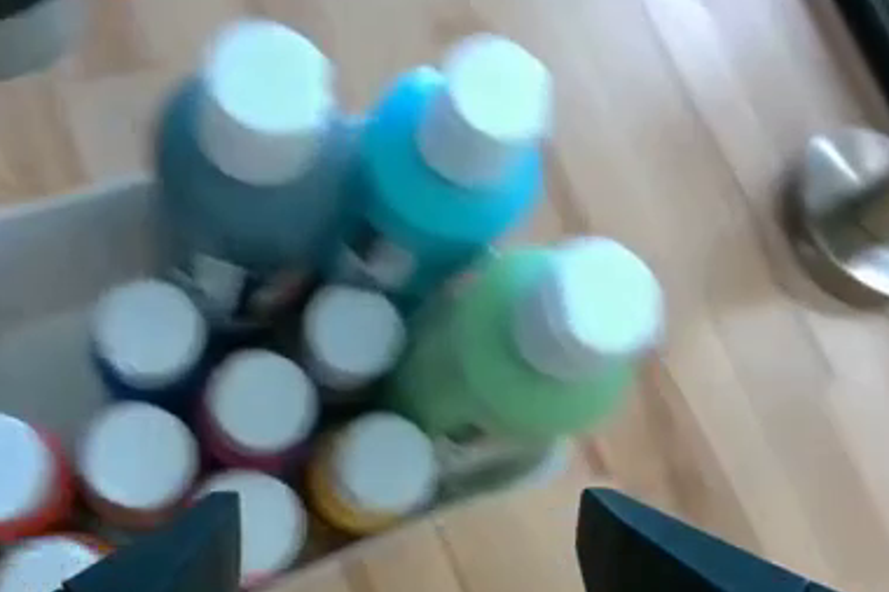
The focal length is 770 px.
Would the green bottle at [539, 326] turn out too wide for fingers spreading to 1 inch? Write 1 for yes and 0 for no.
1
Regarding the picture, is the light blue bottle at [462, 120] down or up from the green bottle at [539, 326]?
up
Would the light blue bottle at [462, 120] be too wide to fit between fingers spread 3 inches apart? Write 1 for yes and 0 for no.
0
